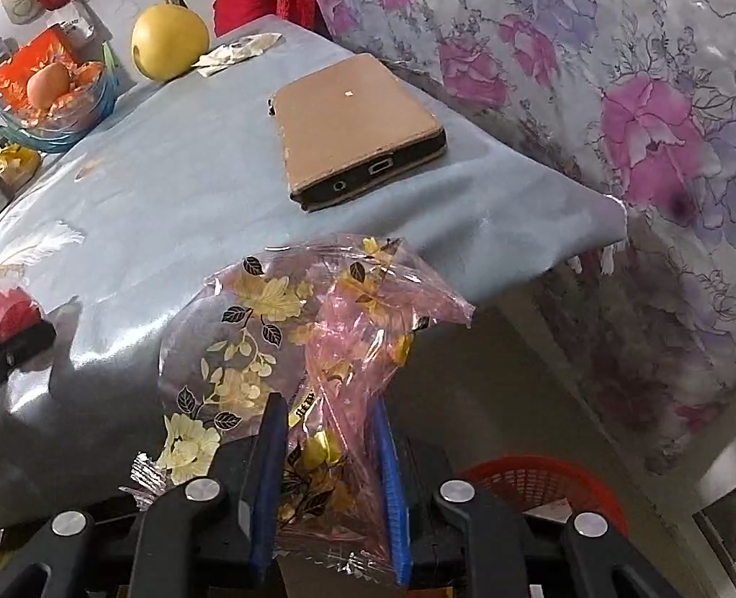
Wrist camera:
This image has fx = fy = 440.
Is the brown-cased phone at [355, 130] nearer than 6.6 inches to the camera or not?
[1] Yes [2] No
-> 2
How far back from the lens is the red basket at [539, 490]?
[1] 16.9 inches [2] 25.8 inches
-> 1
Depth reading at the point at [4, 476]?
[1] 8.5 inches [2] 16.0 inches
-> 1
